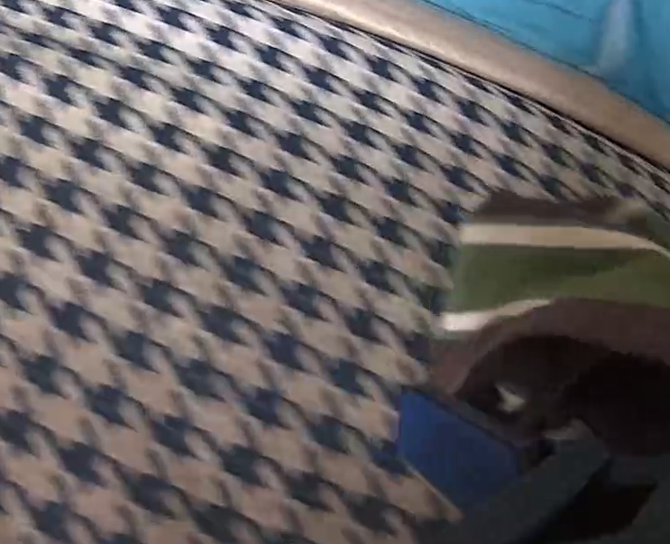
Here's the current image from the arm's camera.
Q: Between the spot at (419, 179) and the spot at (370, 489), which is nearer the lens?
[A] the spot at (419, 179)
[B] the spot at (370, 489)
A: [B]
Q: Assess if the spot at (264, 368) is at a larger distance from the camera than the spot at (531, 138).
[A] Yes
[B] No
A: [B]
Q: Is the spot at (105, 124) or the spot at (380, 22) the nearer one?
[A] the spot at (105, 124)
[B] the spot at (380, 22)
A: [A]
